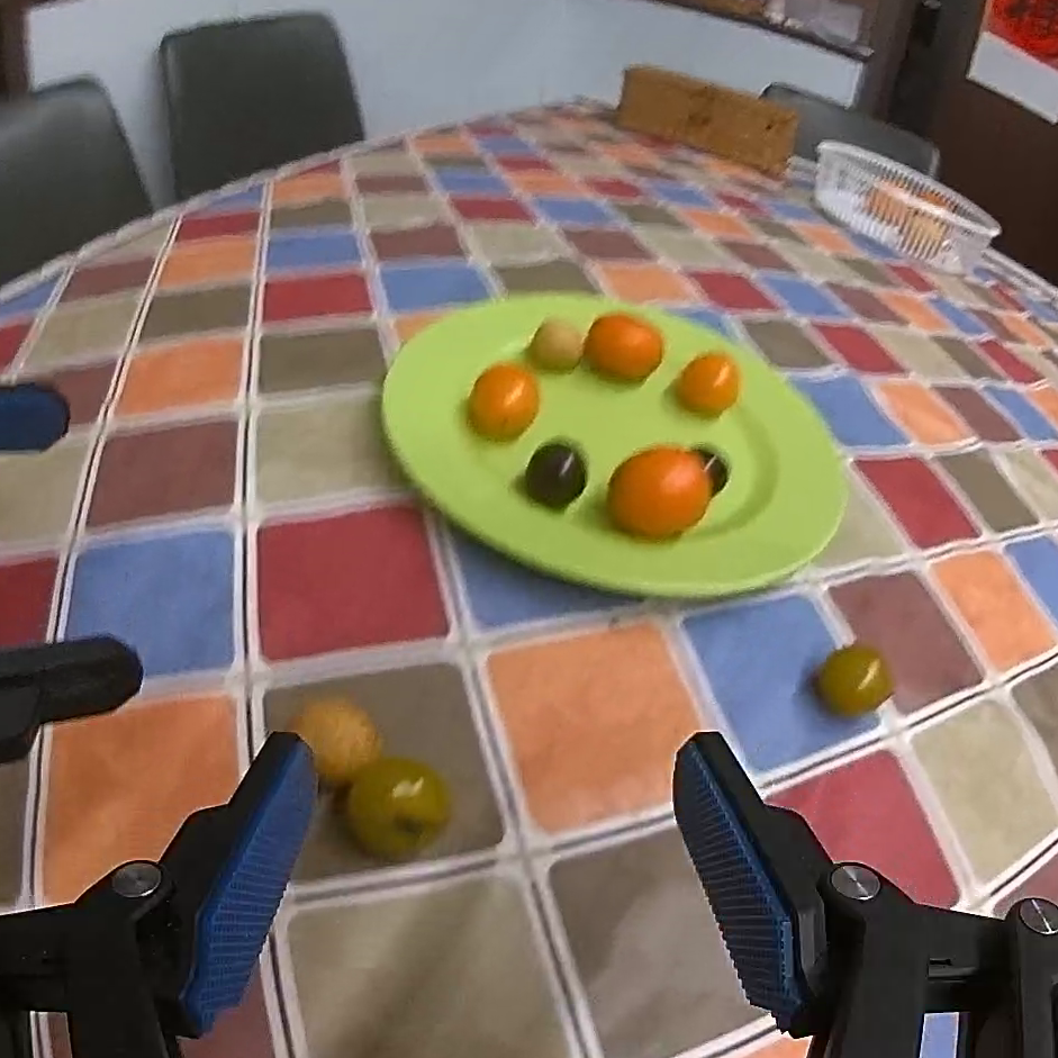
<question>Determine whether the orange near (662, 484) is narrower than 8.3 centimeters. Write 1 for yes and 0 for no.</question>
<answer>1</answer>
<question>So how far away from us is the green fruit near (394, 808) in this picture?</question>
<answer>17.4 centimeters.</answer>
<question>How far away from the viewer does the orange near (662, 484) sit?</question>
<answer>25.5 centimeters.</answer>
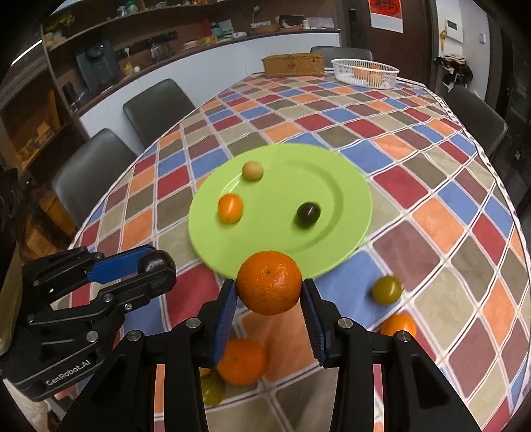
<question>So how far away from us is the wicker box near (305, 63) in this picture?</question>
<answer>62.1 centimeters.</answer>
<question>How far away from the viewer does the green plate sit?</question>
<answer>27.5 centimeters.</answer>
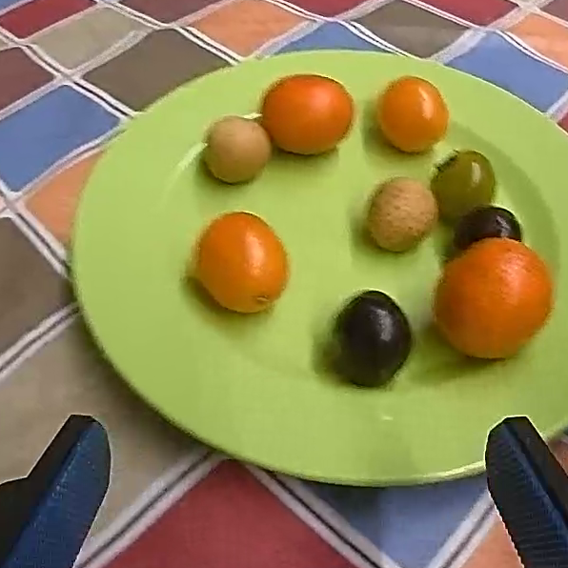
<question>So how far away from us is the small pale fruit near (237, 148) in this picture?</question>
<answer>23.4 centimeters.</answer>
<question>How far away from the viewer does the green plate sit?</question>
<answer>17.7 centimeters.</answer>
